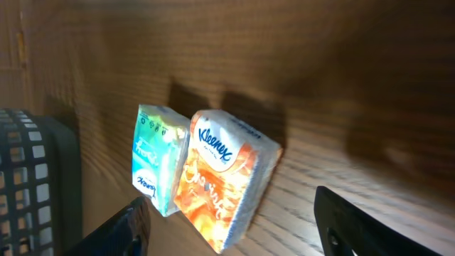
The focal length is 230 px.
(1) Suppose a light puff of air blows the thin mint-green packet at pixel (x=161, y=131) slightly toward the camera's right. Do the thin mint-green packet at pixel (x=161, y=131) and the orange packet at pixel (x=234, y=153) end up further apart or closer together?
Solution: closer together
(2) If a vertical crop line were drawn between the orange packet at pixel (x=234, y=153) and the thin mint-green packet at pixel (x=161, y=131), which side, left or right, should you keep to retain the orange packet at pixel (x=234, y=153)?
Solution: right
